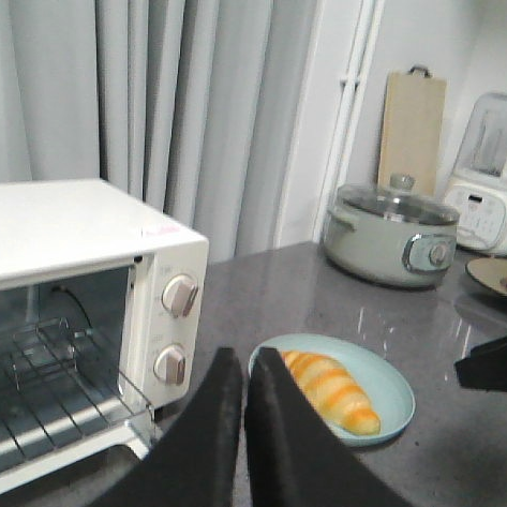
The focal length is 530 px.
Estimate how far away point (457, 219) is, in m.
0.985
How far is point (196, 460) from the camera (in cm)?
7.1
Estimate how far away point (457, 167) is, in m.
1.310
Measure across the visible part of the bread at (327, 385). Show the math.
True size ≈ 13.4 cm
Edge pixels: (299, 351), (368, 435)
Size in the image = √((368 − 299)² + (435 − 351)²) = 109 px
